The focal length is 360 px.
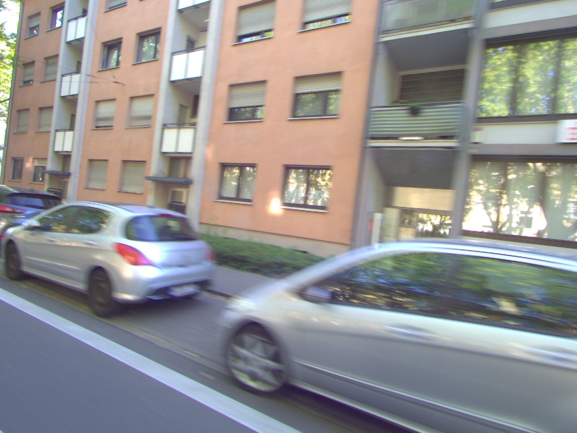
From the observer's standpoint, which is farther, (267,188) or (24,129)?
(24,129)

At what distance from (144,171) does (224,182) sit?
4542mm

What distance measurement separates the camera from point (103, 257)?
4.76m

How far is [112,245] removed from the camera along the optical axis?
4754mm

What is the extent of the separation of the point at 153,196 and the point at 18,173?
14.2 m

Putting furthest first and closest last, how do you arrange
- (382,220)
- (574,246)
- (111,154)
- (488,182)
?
(111,154)
(382,220)
(488,182)
(574,246)

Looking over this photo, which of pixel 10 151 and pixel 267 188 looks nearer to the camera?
pixel 267 188

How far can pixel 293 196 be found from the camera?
12192 millimetres

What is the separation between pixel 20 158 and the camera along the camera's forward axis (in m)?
22.1

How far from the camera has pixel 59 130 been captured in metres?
19.2

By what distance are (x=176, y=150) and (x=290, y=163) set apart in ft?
17.5

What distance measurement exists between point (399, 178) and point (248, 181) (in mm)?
5464

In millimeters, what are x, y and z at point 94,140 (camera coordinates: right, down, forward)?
(-9755, -3679, 17806)

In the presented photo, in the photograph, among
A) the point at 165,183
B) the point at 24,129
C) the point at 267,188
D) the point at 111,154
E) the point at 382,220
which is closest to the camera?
the point at 382,220

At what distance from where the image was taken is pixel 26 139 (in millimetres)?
21531

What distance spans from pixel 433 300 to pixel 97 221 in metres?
4.72

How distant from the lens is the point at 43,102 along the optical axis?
20.7 meters

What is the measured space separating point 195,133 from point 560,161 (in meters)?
11.5

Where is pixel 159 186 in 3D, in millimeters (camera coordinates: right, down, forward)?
(-5463, -1245, 15065)

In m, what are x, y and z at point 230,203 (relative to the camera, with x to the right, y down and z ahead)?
(-2.15, -0.46, 13.06)

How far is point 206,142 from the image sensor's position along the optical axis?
1378cm

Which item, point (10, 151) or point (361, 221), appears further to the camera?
point (10, 151)

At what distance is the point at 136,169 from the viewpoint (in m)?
16.2
